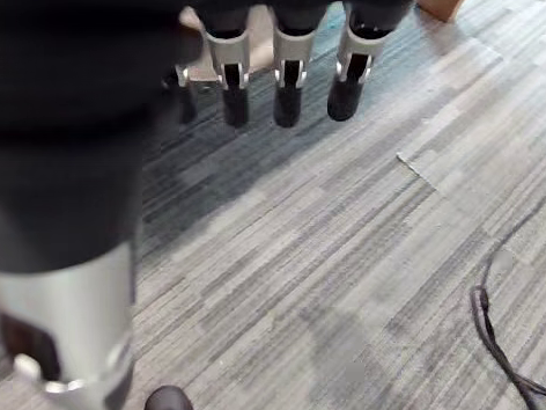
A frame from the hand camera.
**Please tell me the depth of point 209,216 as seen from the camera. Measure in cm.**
Around 68.4 cm.

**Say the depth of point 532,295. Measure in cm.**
Around 65.3 cm.

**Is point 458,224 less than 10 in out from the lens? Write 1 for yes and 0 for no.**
0

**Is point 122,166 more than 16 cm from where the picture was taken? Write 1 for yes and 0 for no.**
0

